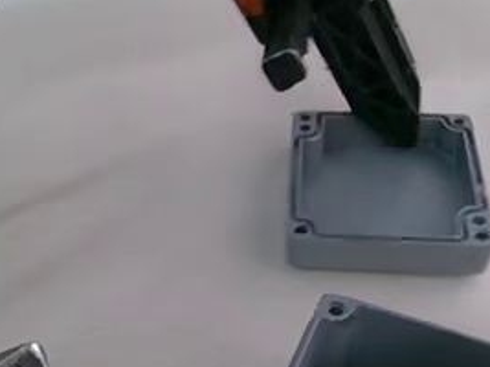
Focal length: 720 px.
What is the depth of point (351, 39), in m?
0.250
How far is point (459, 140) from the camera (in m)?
0.271
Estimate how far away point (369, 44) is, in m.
0.250
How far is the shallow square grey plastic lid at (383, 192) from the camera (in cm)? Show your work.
Actual span ≈ 6.9 cm
Opposite edges: (291, 190), (486, 195)
Apparent span = √((486 - 291)² + (195 - 190)²) = 195 px
Distance = focal length · actual span / apparent span = 720 · 6.9 / 195 = 25.5 cm
